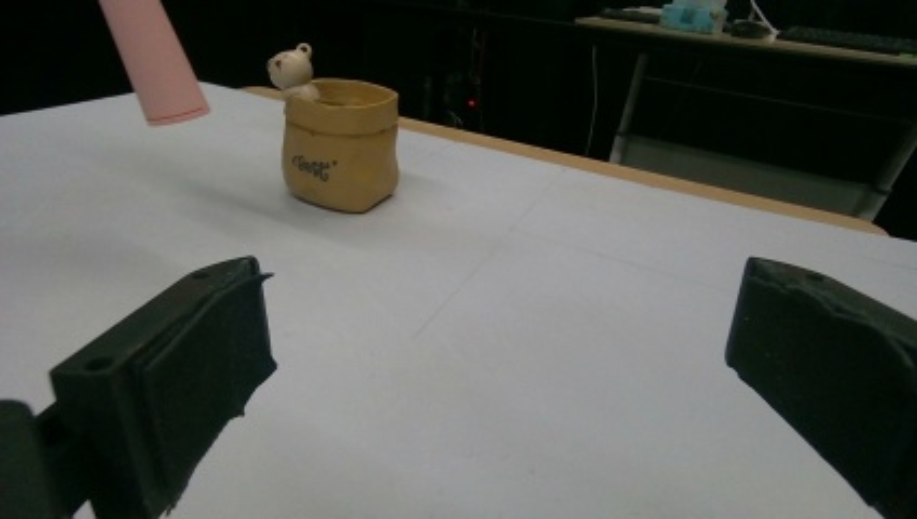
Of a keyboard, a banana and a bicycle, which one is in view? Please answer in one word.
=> Keyboard
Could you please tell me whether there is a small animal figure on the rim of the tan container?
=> Yes, there is a small pale animal figure on its rim.
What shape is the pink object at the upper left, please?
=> A long, tapered cylinder
Could you tell me whether the pot at pixel (340, 148) would fit into a gap 0.048 m wide?
=> no
